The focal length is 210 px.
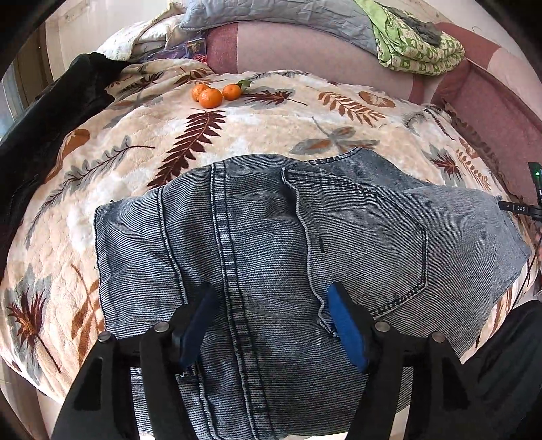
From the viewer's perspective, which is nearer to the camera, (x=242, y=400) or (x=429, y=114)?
(x=242, y=400)

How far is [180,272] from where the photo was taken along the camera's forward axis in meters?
0.10

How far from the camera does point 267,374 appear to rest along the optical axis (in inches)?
3.27

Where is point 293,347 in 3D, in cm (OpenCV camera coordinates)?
(1.2, 5.7, 9.3)

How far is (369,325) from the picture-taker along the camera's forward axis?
0.231ft

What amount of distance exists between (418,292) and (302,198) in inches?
4.38

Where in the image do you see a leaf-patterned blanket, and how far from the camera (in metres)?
(135,135), 0.216 metres

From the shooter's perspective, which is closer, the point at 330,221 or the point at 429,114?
the point at 330,221

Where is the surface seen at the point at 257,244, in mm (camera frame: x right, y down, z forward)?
(-7, 7, 115)

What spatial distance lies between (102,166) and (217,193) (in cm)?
20.6

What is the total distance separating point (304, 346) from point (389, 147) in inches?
12.63

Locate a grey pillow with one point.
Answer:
[271,17]

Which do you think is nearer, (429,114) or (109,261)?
(109,261)

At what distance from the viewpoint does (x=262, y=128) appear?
25.9 centimetres

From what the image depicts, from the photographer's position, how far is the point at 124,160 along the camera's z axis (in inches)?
7.71

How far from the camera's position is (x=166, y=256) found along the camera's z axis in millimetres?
107

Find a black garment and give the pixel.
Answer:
(50, 112)

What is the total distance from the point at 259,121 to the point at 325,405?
0.32m

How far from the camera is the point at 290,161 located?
0.16 meters

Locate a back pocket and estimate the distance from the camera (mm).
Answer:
(366,244), 138 mm

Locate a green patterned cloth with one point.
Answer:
[416, 44]

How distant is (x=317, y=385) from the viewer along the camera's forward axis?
0.08 meters
